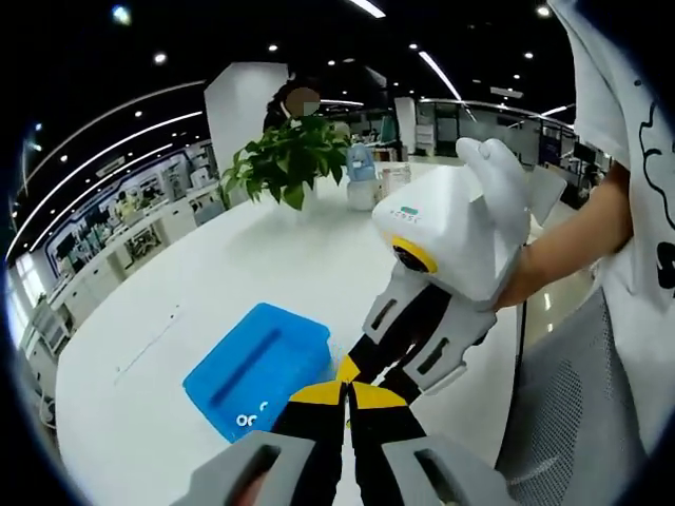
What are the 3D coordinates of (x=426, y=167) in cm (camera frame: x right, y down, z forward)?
(46.5, -62.1, 116.8)

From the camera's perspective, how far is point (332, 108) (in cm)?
406.1

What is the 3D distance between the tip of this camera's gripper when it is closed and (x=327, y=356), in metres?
0.156

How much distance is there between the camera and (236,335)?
261 millimetres

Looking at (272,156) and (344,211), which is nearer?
(272,156)

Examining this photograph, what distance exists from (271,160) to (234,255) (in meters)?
0.271

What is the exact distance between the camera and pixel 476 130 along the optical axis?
396.5 cm

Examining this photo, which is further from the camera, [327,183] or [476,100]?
[476,100]

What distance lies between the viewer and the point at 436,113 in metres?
4.143

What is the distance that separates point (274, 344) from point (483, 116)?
608.6 cm

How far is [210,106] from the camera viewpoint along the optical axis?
203.1 cm

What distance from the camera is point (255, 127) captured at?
2.242 m

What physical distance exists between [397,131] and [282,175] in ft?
5.055

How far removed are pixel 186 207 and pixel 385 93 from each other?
239.5cm

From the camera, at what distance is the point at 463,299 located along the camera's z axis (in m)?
0.122

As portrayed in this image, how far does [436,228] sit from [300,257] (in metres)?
0.433

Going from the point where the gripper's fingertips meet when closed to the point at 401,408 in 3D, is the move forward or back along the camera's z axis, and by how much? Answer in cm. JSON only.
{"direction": "back", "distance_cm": 3.9}

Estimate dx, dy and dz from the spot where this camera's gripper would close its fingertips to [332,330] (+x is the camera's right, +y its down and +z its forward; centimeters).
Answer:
(-2.6, 2.7, 19.8)

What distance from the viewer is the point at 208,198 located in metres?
3.208

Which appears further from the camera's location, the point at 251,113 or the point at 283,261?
the point at 251,113

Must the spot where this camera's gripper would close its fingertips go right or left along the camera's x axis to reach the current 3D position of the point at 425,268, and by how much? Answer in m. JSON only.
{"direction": "right", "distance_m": 0.033}

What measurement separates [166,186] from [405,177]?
10.258ft

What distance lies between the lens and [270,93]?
2.120 meters

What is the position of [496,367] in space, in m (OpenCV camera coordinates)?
(0.188, 0.122, 0.219)

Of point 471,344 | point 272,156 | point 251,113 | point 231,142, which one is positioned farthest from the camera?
point 231,142

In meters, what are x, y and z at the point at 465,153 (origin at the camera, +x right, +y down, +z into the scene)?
(0.059, -0.060, 0.090)

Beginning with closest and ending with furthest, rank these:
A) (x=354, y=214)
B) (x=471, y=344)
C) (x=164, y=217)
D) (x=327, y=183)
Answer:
(x=471, y=344) → (x=354, y=214) → (x=327, y=183) → (x=164, y=217)
